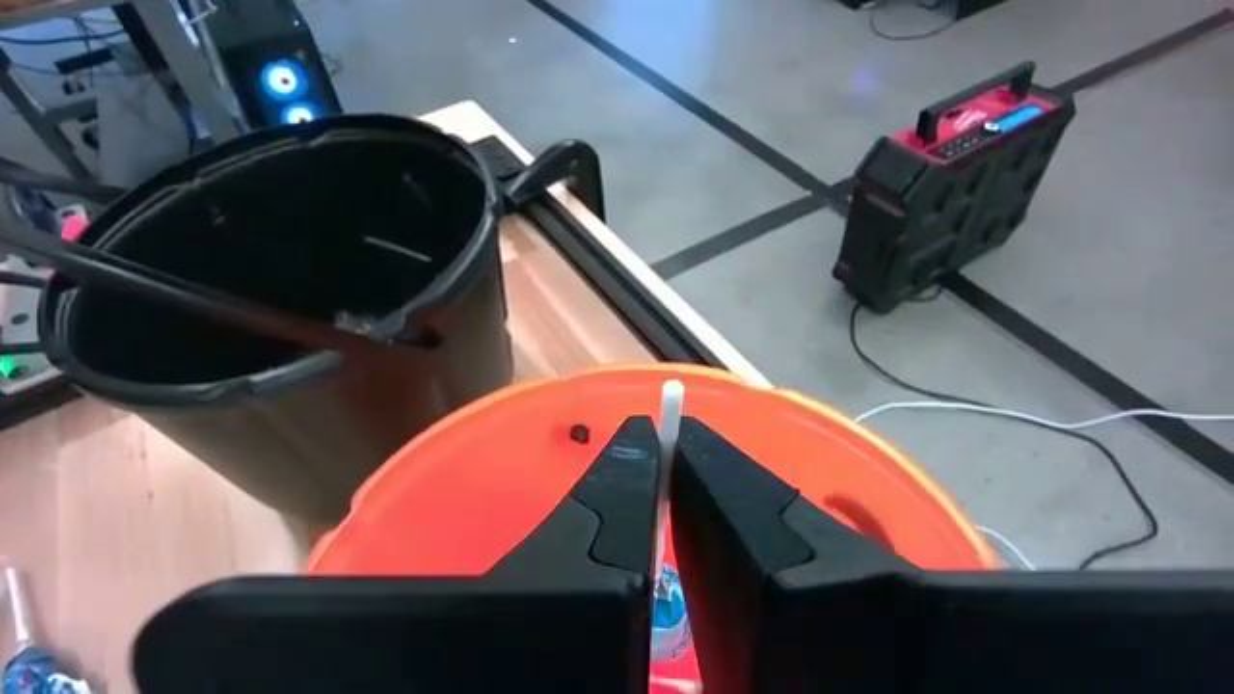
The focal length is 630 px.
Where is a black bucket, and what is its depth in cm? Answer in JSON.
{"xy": [328, 218], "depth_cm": 34.4}
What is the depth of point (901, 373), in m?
1.385
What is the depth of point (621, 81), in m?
2.371
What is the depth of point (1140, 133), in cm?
193.0
